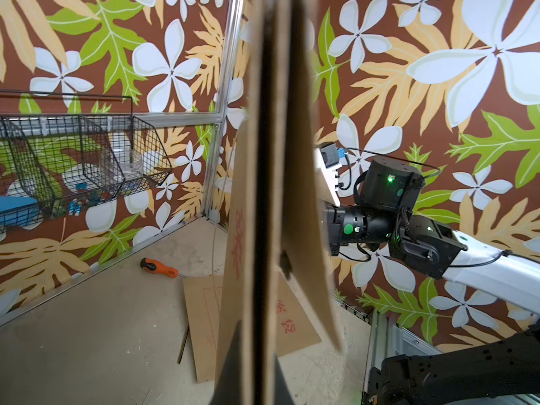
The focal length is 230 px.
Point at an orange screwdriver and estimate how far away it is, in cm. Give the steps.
Location: (151, 265)
Edges: (140, 263), (179, 273)
Apparent size = sqrt((179 - 140)**2 + (273 - 263)**2) = 40 px
Actual size ~ 11.2 cm
Distance from the camera = focal length * actual size / apparent size = 230 * 11.2 / 40 = 64.4 cm
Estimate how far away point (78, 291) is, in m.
0.581
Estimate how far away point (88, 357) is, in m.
0.471
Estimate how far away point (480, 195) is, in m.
0.536
